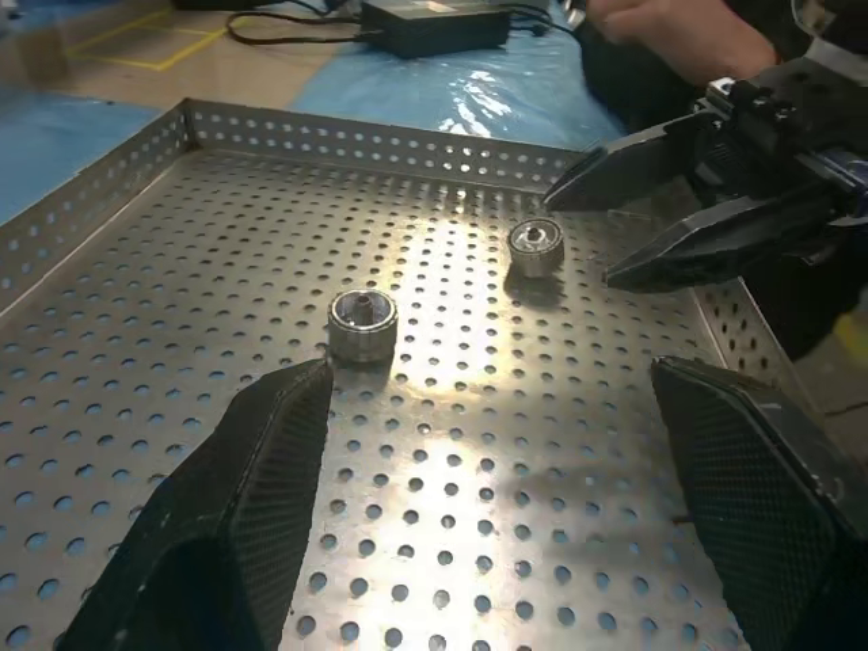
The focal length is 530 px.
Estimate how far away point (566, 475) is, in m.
0.233
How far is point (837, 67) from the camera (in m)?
0.194
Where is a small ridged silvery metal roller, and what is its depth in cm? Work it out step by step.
Pixel: (362, 315)
Opposite edges: (362, 290), (362, 361)
Size in the image = 361 − 290 = 71 px
Actual size ≈ 3.8 cm
Depth = focal length × actual size / size in the image = 530 × 3.8 / 71 = 28.4 cm
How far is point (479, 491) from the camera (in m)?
0.225
